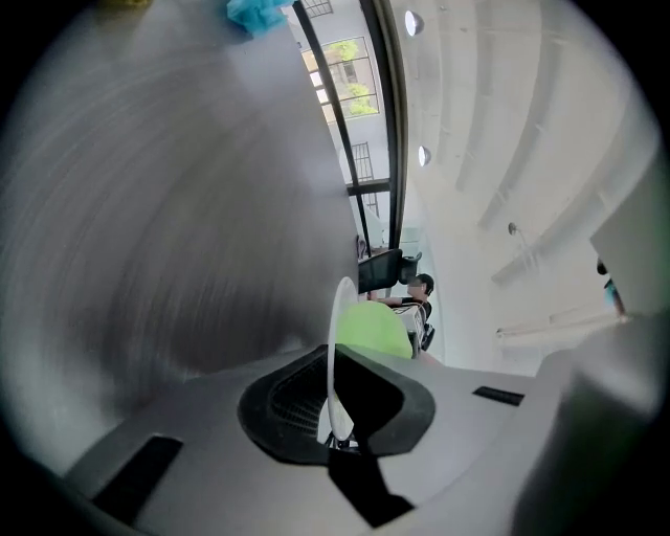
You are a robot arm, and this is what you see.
(1) Note to self: check how much farther the point at (271, 216) is from the camera than the point at (209, 253). Measure in millimetres.
Solution: 68
(2) Tell me how far it is between the plate @ (333, 356) and the point at (258, 155). Measure in millimetres.
Solution: 191
(3) need distance the point at (276, 140) to the point at (271, 216)
Measure in millimetres.
Solution: 105
(4) How far back from the lens is the plate @ (333, 356) in millimetres?
Solution: 98
(5) The point at (331, 280) is how far from the camera in millimetres?
Solution: 340
(6) Check whether the distance from the camera to the point at (406, 273) is below 500 mm.
Solution: No.
